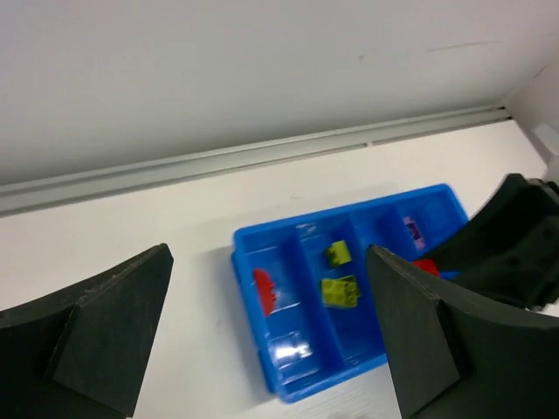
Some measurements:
[request] please estimate depth for the tray near x=331, y=382
A. 8.9 inches B. 23.5 inches C. 5.4 inches D. 14.4 inches
[reply] D
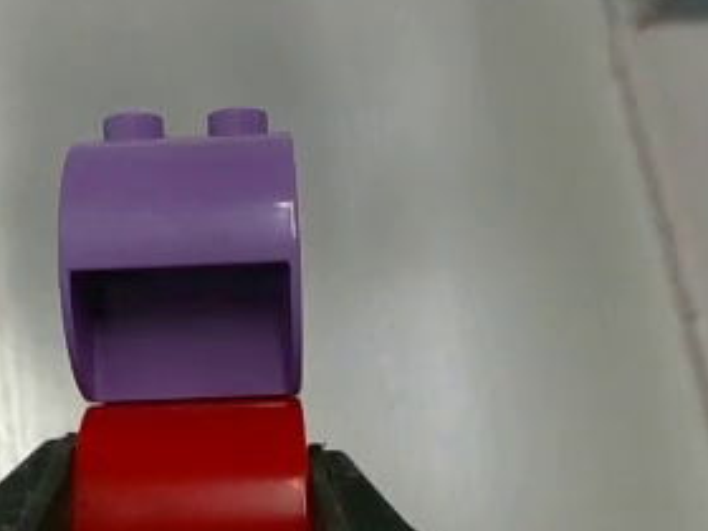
[request] please estimate depth for the purple lego near x=178, y=261
A. 10.1 inches B. 5.1 inches
[reply] B
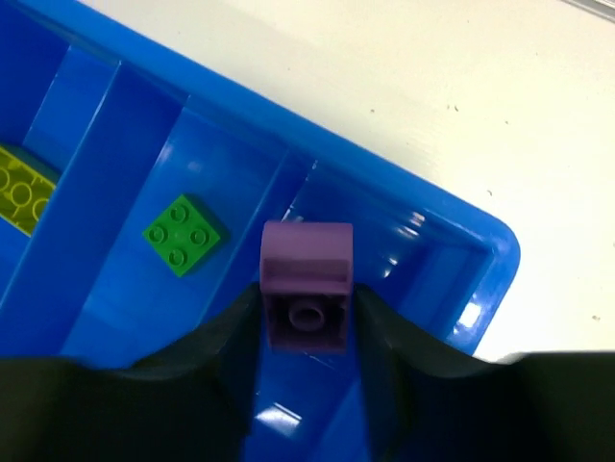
[request] please estimate depth for the purple brick near x=307, y=279
A. 5.1 inches B. 2.7 inches
[reply] A
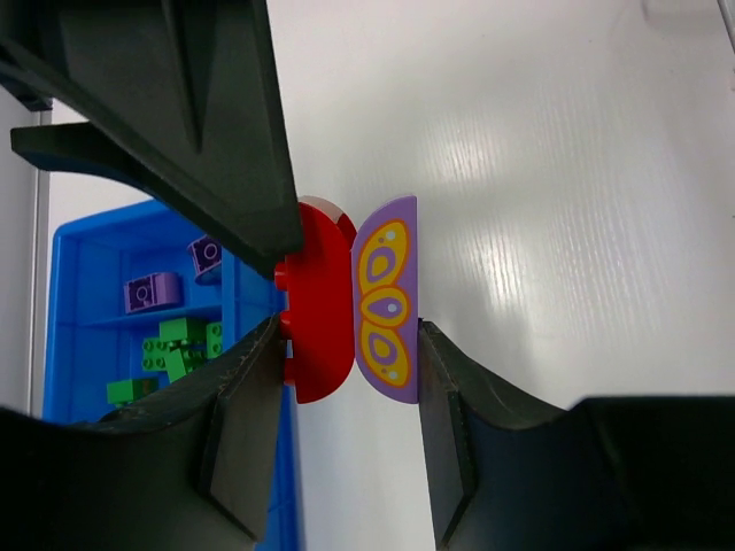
[request] please estimate depth for the bright-blue compartmented plastic tray near x=86, y=288
A. 16.6 inches B. 28.3 inches
[reply] A
